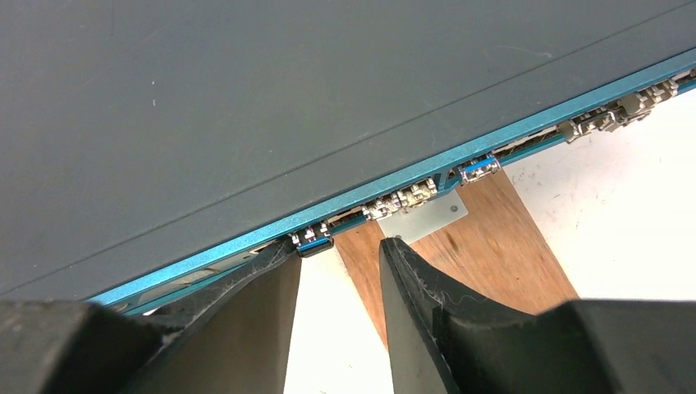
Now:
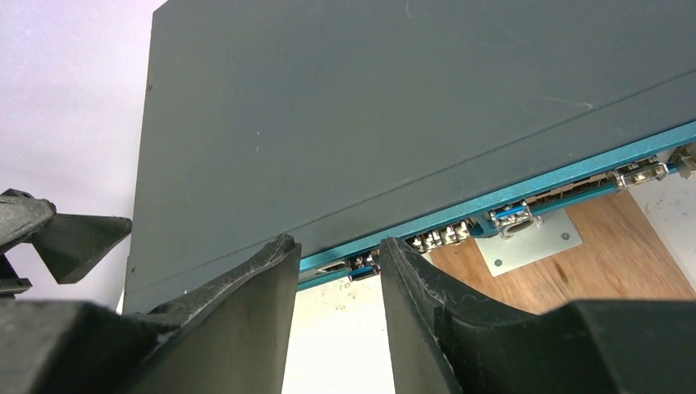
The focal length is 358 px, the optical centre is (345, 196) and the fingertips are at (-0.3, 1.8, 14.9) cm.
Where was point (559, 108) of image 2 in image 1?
[521, 57]
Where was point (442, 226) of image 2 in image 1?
[409, 185]
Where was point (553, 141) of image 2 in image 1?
[520, 89]
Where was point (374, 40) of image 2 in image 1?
out of view
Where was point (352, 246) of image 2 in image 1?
[305, 215]
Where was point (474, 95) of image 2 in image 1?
[434, 41]
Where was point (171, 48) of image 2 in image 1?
out of view
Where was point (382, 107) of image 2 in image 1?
[326, 51]
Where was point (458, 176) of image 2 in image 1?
[426, 127]
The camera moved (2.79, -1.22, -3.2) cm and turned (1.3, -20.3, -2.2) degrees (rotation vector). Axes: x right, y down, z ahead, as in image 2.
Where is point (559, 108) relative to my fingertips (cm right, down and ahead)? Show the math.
In image 1: (521, 57)
Lens distortion: small
Without the rotation = (521, 57) rotated by (-1.3, 20.3, 2.2) degrees = (726, 37)
Parallax in x = 726 - 559 = 167 px
Pixels from centre = 726 - 345 = 381 px
Depth = (focal length * move right - pixels from centre * move ahead) / parallax = (358 * 2.79 - 381 * (-3.2)) / 167 = (998.82 - (-1219.2)) / 167 = 2218.02 / 167 = 13.3 cm
Right of the camera ~ 8.1 cm
Down from the camera ~ -3.3 cm
Offset = (right, down, depth) - fingertips = (8.1, -3.3, 13.3) - (-0.3, 1.8, 14.9) = (8.4, -5.1, -1.6) cm
Between the fingers? no
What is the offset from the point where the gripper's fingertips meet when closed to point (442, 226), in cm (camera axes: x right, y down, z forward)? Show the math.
In image 1: (409, 185)
Lens distortion: small
Without the rotation = (409, 185) rotated by (-1.3, 20.3, 2.2) degrees = (556, 198)
Parallax in x = 556 - 442 = 114 px
Pixels from centre = 556 - 345 = 211 px
Depth = (focal length * move right - pixels from centre * move ahead) / parallax = (358 * 2.79 - 211 * (-3.2)) / 114 = (998.82 - (-675.2)) / 114 = 1674.02 / 114 = 14.7 cm
Right of the camera = (x - centre x) * depth / focal length = (442 - 345) * 14.7 / 358 = 4.0 cm
Down from the camera = (y - centre y) * depth / focal length = (226 - 196) * 14.7 / 358 = 1.2 cm
Offset = (right, down, depth) - fingertips = (4.0, 1.2, 14.7) - (-0.3, 1.8, 14.9) = (4.3, -0.6, -0.2) cm
Between the fingers? maybe
